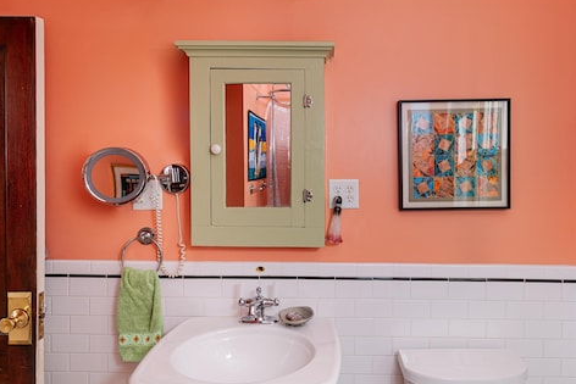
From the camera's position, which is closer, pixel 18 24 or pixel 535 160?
pixel 18 24

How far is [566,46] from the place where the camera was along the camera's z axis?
1503 mm

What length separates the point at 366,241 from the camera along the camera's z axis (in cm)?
158

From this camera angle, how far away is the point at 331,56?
1.50m

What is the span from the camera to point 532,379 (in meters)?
1.60

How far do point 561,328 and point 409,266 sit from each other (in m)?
0.61

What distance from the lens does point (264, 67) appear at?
1.47m

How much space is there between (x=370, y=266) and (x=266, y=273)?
0.39 metres

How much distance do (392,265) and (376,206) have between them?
0.75ft

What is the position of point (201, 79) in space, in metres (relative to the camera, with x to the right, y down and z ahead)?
(-0.31, -0.41, 1.47)

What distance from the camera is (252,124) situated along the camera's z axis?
1498mm

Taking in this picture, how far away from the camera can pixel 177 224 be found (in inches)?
62.3

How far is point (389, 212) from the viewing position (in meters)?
1.56

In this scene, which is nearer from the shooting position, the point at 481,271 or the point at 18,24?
the point at 18,24

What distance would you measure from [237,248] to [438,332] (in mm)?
821

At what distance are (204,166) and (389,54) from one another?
31.8 inches

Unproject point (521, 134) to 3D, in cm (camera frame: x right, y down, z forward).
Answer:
(87, -22, 153)

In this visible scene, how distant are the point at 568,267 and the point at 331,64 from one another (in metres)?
1.17

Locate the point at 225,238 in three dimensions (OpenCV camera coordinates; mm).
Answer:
(-233, 169, 1538)

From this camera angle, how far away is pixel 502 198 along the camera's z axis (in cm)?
154
